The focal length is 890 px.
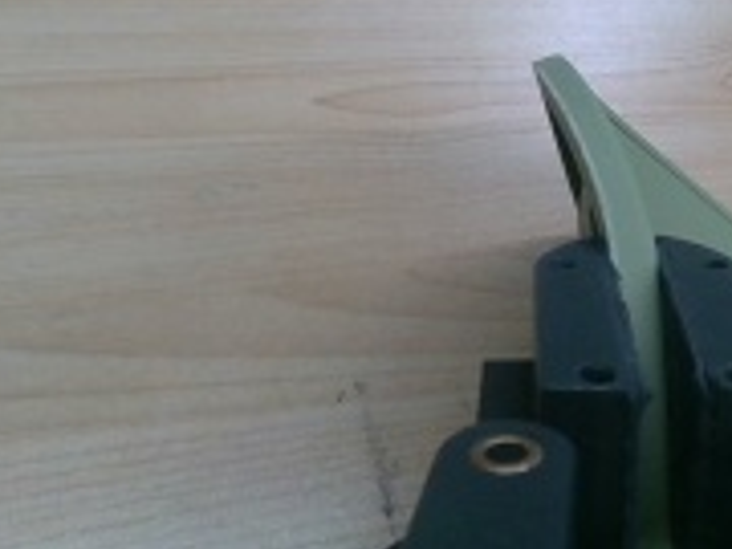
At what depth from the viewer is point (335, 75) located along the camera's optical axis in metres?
0.237

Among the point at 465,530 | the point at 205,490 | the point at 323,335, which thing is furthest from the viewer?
the point at 323,335

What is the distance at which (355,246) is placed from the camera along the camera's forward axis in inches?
8.15

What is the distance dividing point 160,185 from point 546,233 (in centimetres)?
9.0

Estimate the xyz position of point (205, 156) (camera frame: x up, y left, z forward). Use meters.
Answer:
(0.028, 0.036, 0.216)

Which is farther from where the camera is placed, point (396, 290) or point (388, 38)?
point (388, 38)

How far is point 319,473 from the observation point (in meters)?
0.175

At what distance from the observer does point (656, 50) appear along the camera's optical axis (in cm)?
26.4

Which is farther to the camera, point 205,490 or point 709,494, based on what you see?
point 205,490

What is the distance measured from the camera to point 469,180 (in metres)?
0.223

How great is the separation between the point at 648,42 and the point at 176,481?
18.9 centimetres

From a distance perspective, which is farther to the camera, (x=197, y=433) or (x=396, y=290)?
(x=396, y=290)

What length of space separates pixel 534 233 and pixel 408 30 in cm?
7.5

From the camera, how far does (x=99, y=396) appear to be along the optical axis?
0.180 meters

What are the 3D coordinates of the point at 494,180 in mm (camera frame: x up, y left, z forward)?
(24, -33, 224)

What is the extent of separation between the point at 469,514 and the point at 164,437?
4.74 inches

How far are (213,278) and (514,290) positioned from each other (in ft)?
0.219

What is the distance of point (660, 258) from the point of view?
0.105 m

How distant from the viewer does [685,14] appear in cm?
27.7

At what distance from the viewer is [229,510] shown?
0.556ft

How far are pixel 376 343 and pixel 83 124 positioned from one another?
0.086 metres

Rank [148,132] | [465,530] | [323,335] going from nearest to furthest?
[465,530] → [323,335] → [148,132]

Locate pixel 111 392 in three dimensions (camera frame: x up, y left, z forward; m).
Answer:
(-0.022, 0.047, 0.180)
